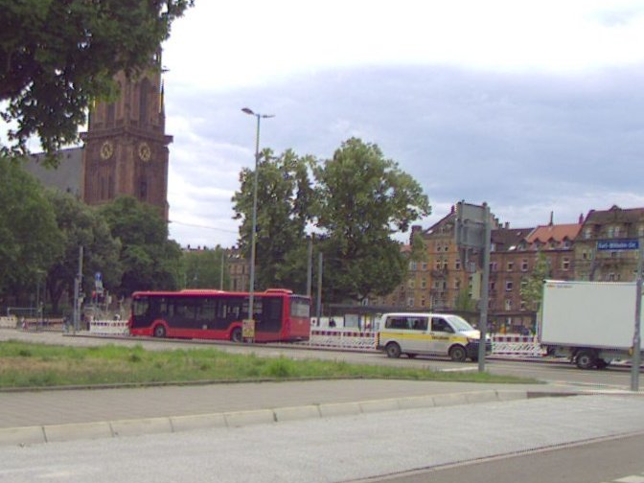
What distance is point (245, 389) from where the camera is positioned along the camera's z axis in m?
15.5

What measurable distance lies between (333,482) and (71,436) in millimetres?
3149

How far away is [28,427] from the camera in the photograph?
10.1 m

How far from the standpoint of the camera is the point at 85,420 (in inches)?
429

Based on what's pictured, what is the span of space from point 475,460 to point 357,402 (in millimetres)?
3884

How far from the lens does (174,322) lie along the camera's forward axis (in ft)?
187

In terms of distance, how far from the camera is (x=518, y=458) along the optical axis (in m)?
11.6

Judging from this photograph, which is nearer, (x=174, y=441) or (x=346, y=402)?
(x=174, y=441)

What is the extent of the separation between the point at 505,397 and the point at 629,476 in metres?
7.64

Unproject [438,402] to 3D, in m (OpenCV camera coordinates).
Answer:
(1.87, 2.59, 16.58)

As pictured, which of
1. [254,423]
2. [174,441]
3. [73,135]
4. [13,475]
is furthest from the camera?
[73,135]

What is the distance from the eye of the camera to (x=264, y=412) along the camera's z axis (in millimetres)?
13265

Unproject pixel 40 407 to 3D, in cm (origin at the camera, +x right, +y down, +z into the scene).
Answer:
(-354, 202, 1163)

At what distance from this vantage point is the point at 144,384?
1513 cm

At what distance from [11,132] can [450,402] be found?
972 centimetres

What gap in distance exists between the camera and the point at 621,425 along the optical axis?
15.2 m

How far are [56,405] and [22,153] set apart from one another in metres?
7.95

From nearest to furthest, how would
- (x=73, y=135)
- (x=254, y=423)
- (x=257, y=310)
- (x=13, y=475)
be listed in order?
(x=13, y=475) < (x=254, y=423) < (x=73, y=135) < (x=257, y=310)

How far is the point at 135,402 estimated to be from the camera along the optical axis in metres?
12.9

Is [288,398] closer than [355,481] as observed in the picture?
No

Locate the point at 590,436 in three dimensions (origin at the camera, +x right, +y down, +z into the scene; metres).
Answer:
(3.51, 2.56, 13.83)

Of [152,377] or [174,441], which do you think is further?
[152,377]

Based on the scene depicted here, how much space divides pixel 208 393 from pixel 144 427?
317 cm
